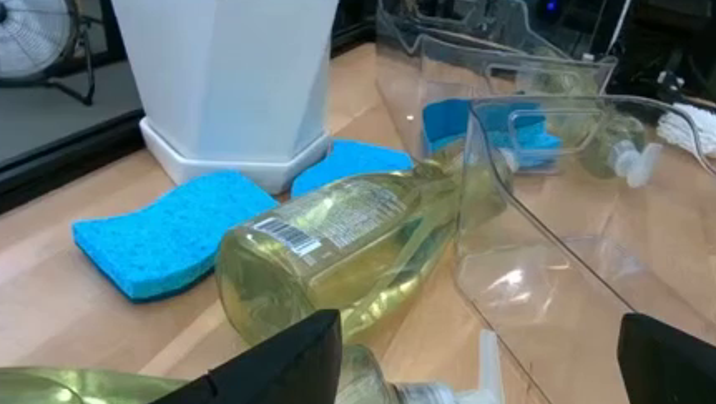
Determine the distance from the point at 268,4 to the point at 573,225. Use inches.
My estimate is 10.8 in.
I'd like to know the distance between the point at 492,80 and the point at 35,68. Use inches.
My estimate is 92.5 in.
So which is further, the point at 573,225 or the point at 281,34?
Probably the point at 573,225.
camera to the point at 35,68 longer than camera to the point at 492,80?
Yes.
